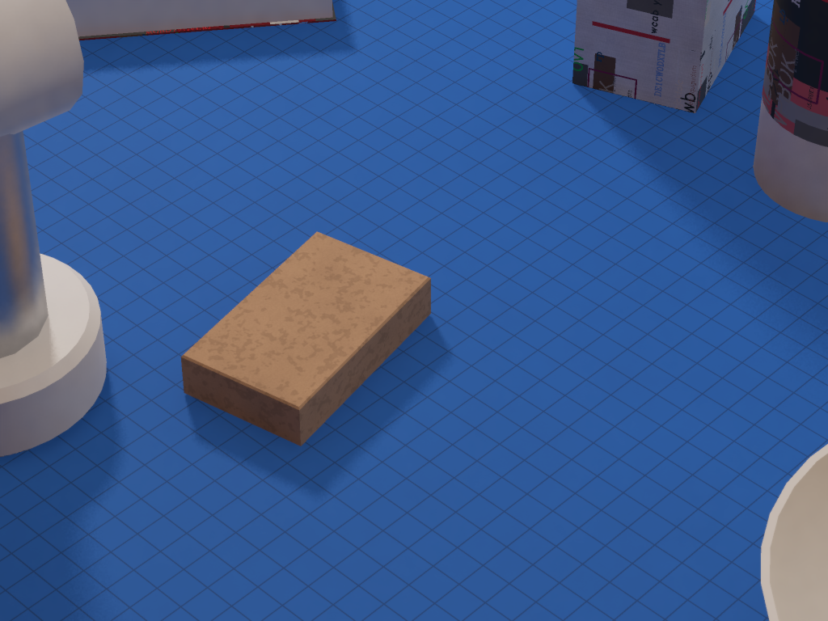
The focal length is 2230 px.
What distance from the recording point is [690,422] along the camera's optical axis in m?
0.884

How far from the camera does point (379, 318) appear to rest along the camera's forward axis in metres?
0.899

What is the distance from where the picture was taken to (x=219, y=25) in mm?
1098

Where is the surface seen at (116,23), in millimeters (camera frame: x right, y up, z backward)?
(-145, 140, -1090)

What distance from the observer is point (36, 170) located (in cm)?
101.0

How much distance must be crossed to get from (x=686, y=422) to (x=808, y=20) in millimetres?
179

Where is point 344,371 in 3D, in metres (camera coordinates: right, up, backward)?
(-0.028, -0.024, -0.881)

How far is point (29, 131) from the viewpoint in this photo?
40.66 inches

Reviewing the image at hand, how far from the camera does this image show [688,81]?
3.392ft

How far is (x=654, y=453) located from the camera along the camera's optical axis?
871mm

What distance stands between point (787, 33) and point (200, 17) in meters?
0.305

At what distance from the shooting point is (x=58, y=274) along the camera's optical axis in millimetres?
899

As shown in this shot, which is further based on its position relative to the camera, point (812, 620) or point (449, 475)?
point (449, 475)

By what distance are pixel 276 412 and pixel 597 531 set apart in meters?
0.133

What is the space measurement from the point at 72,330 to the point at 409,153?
0.214m

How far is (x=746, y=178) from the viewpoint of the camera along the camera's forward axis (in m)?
1.006

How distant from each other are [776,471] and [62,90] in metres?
0.308

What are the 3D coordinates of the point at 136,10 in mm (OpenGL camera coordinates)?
(-135, 146, -1086)

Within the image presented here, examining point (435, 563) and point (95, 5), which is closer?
point (435, 563)

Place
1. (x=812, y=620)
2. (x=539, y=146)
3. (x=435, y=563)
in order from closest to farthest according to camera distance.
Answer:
(x=812, y=620) < (x=435, y=563) < (x=539, y=146)

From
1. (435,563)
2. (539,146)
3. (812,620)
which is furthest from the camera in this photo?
(539,146)

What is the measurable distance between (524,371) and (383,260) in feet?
0.250

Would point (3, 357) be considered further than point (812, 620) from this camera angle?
Yes
